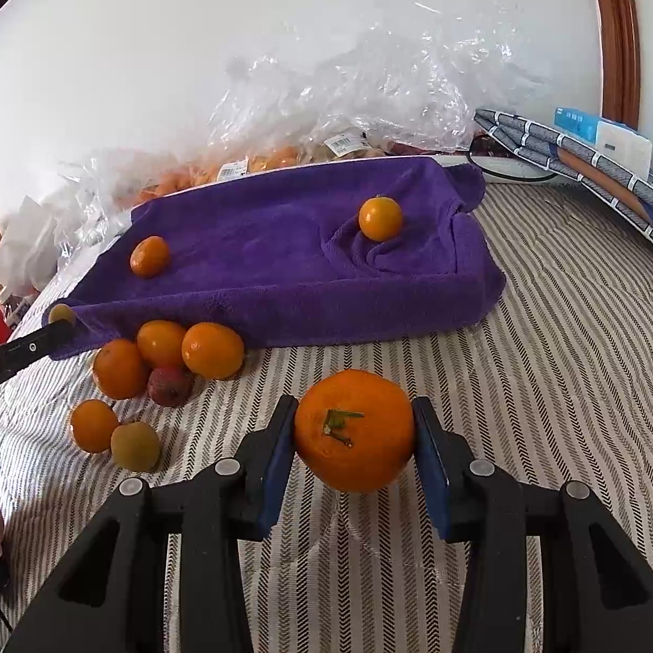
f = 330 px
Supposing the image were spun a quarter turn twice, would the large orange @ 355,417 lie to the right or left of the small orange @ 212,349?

left

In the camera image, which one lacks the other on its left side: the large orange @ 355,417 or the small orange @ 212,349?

the small orange

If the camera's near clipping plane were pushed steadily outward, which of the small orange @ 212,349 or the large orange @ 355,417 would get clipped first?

the large orange

